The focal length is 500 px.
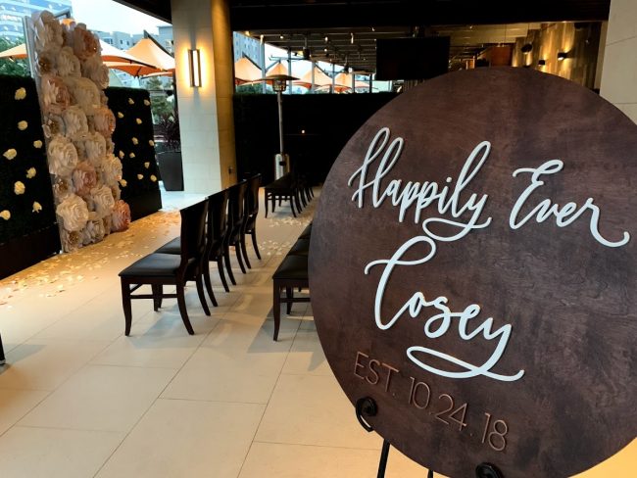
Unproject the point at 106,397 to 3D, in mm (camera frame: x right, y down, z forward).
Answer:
(-1158, 864, 2725)

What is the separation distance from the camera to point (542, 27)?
12.0 meters

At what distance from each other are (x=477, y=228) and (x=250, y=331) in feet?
9.24

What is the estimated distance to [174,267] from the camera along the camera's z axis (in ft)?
11.3

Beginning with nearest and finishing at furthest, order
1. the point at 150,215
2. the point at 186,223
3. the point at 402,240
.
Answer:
the point at 402,240 → the point at 186,223 → the point at 150,215

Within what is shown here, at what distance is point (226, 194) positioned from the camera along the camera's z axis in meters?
4.22

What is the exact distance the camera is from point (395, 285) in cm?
104

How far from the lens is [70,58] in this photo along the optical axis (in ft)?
17.2

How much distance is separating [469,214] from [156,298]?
3089 millimetres

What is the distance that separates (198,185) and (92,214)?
3761mm

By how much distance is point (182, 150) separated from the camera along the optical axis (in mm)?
9328

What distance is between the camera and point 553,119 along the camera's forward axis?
870 millimetres

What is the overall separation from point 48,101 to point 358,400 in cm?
509

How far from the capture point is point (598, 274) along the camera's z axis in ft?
2.69

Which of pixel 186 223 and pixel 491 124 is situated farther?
pixel 186 223

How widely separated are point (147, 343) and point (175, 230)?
3354 millimetres

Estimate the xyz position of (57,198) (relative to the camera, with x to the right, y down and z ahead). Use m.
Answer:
(-2.83, -0.44, 5.41)

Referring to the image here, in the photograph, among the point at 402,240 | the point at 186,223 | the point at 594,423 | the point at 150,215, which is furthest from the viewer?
the point at 150,215

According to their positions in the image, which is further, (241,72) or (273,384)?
(241,72)

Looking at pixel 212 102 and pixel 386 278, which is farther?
pixel 212 102

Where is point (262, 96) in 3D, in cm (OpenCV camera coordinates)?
(-118, -298, 1042)

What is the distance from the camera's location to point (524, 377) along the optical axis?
902 mm

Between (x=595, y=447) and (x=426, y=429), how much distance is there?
0.31 metres
